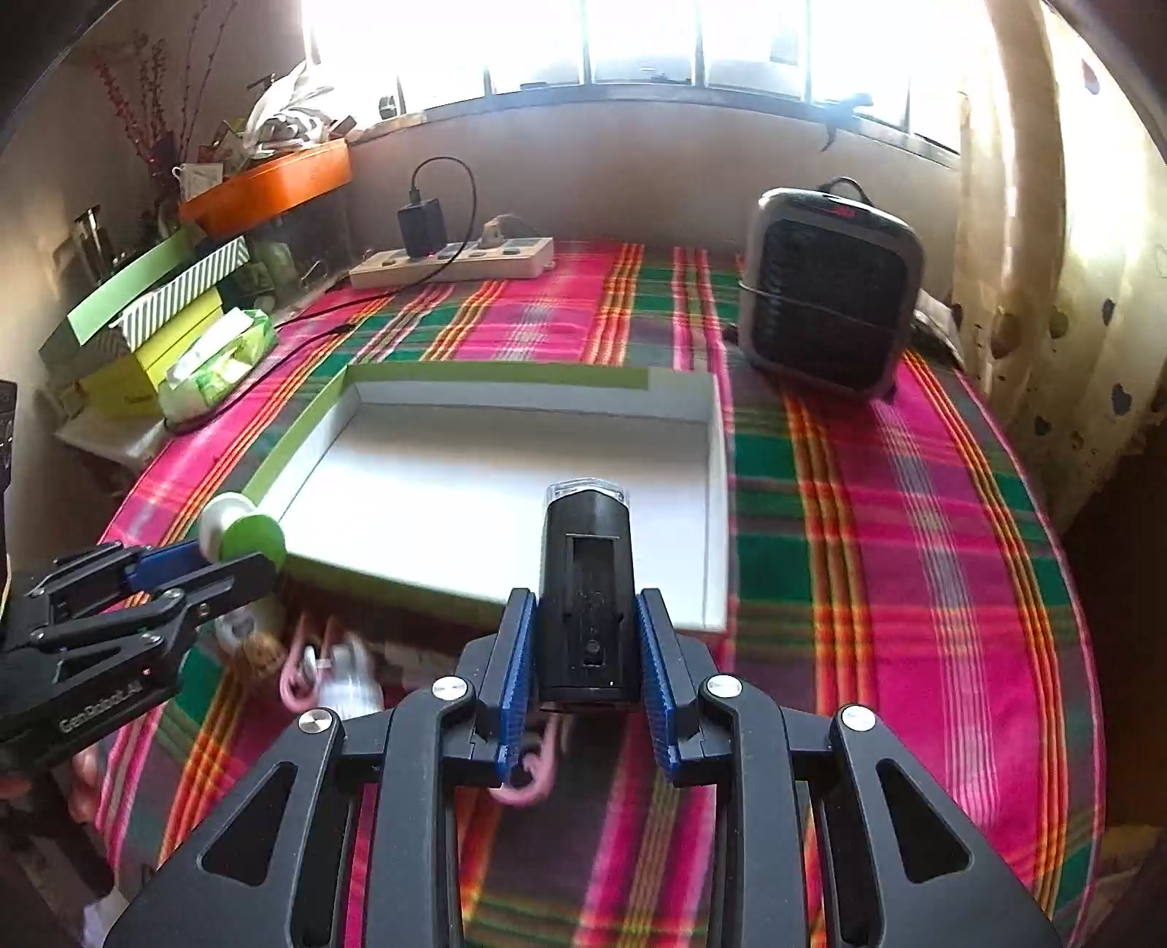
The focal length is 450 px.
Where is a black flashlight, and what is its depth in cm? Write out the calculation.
Location: (585, 583)
Endpoints: (539, 596), (634, 594)
Size in the image = sqrt((634 - 539)^2 + (596 - 594)^2) = 95 px
Real size: about 2.4 cm
Depth = focal length * real size / size in the image = 450 * 2.4 / 95 = 11.4 cm
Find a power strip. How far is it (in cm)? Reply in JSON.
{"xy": [459, 269], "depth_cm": 43.6}
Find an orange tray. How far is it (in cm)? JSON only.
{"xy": [269, 182], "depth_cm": 35.5}
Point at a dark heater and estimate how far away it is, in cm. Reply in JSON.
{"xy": [828, 291], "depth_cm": 22.2}
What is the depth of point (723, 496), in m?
0.172
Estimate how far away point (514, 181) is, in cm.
49.4
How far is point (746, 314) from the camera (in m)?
0.269
